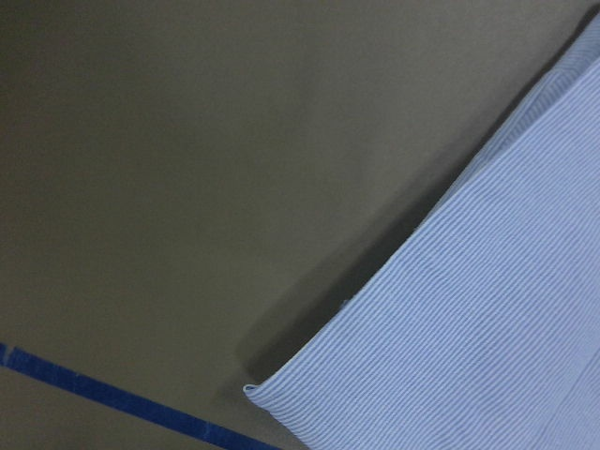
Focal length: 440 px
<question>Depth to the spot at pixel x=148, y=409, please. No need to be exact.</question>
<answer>0.21 meters.</answer>
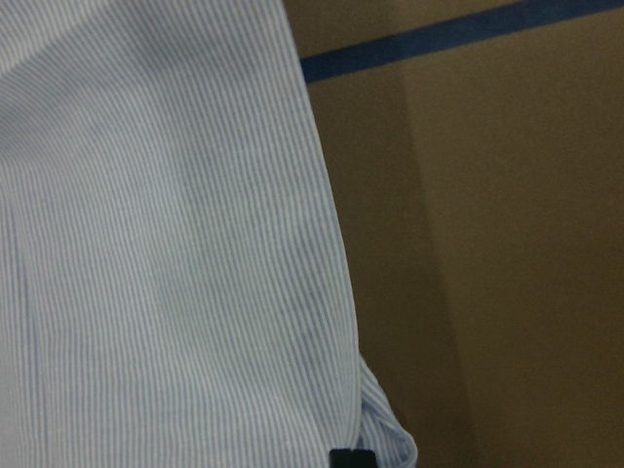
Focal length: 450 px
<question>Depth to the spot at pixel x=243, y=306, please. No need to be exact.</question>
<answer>0.17 meters.</answer>
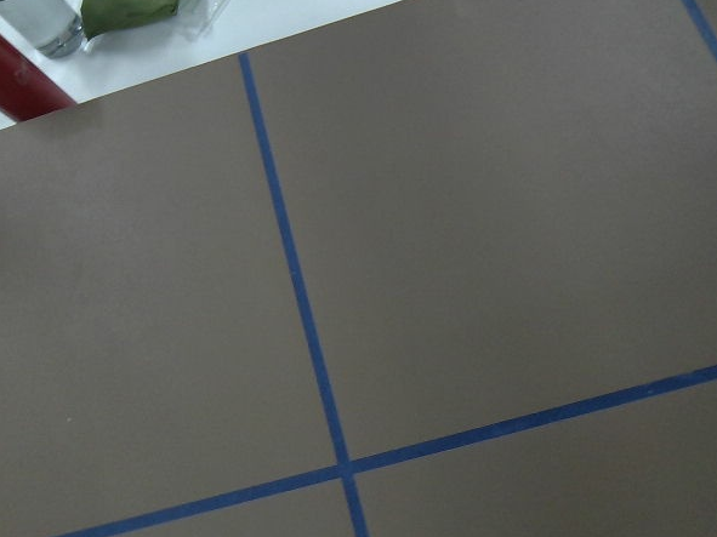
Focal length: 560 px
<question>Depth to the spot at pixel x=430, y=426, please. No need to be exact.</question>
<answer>0.43 meters.</answer>
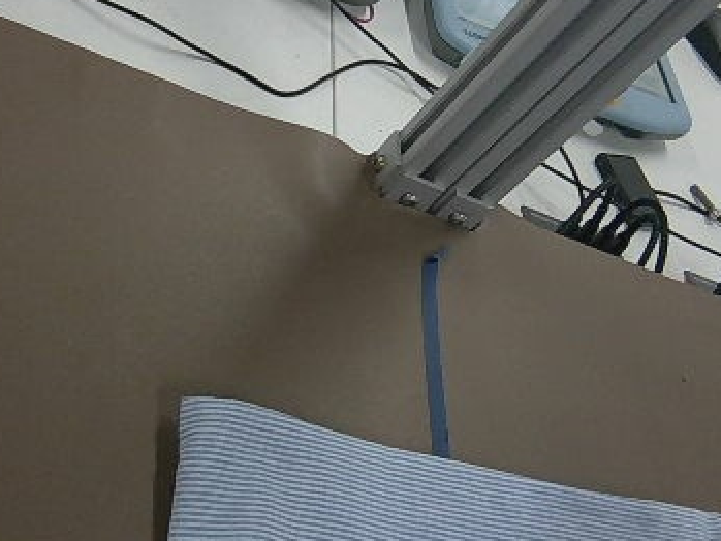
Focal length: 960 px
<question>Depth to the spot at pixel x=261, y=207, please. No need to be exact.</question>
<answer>0.47 meters.</answer>
